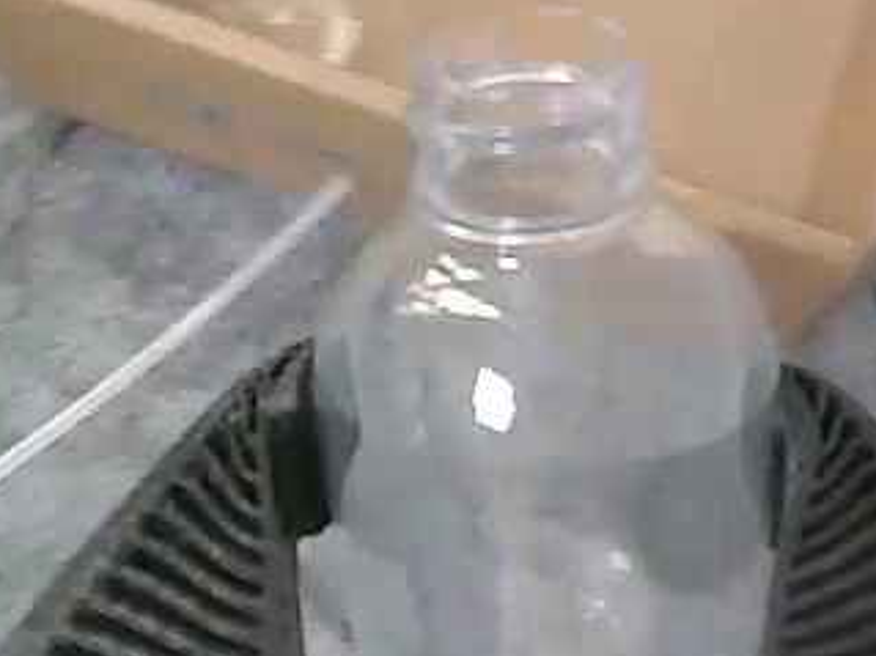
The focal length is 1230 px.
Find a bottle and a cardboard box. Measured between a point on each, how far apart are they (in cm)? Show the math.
Bottle: at (547, 355), depth ≈ 11.7 cm
Cardboard box: at (786, 20), depth ≈ 26.7 cm
Gap in the image plane ≈ 6.9 cm
Depth gap = 26.7 − 11.7 = 15.0 cm
Straight-line distance = √(gap in the image plane² + depth gap²) = √(6.9² + 15.0²) = 16.5 cm
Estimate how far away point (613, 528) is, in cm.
12.0
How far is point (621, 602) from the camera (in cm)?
12.5
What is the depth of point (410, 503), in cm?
11.8
